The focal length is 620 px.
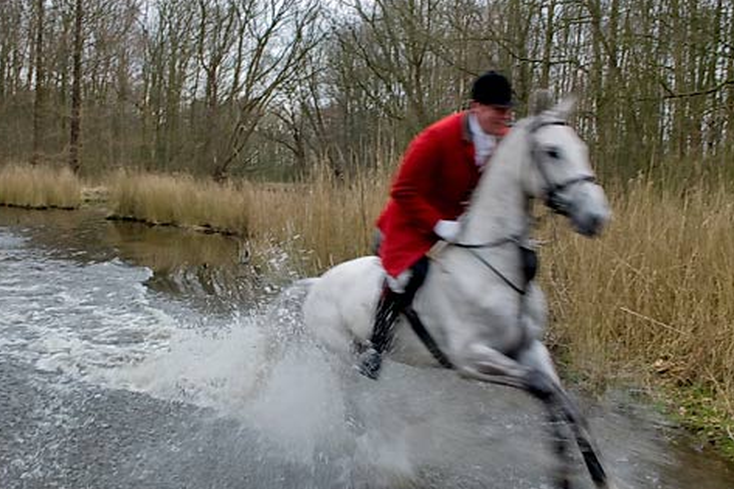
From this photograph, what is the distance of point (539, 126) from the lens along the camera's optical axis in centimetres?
308

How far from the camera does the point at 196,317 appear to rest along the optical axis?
7.79 m

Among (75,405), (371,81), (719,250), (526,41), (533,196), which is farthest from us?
(371,81)

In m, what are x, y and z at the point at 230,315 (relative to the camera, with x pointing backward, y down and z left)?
(-7.91, 0.92, 1.77)

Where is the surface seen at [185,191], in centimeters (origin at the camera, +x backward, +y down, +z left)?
(-1803, -155, 535)

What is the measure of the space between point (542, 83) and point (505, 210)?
10.6m

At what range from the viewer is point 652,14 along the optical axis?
35.5ft

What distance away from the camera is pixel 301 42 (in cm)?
2557

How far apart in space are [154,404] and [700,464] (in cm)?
399

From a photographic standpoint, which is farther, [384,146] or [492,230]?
[384,146]

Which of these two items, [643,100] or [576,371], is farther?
[643,100]

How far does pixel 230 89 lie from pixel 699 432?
23855mm

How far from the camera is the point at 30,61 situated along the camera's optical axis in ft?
100

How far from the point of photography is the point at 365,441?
4272 mm

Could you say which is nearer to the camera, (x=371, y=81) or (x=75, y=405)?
(x=75, y=405)

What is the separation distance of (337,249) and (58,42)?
89.3 feet

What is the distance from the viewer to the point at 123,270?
10.8 m

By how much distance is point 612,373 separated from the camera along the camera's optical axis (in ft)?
18.6

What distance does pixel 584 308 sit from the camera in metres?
6.12

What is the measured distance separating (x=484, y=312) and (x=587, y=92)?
9.74 meters

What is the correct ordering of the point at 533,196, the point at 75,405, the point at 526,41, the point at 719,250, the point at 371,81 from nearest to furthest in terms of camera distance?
the point at 533,196, the point at 75,405, the point at 719,250, the point at 526,41, the point at 371,81

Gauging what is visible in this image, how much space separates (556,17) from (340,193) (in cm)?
650

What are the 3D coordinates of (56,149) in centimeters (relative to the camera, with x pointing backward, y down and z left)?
(-3132, -486, 1596)
